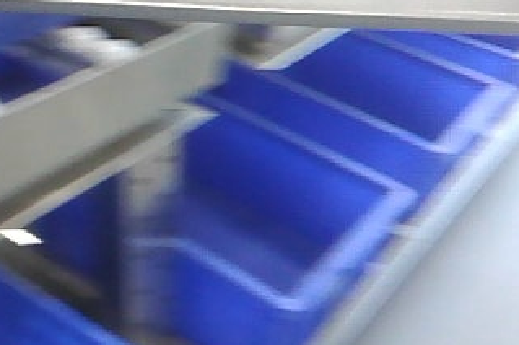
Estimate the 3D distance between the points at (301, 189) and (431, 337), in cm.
40.5
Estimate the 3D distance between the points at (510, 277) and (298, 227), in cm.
55.9
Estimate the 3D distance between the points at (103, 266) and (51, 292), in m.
0.332
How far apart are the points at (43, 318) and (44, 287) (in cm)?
3.3
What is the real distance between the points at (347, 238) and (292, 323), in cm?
33.5
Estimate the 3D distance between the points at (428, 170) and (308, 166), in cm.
21.7
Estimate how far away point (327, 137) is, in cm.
146.7
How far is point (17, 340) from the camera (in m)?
0.895
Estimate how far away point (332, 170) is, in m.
1.279
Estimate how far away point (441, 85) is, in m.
1.629
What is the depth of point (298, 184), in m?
1.344
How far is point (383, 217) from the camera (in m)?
1.245
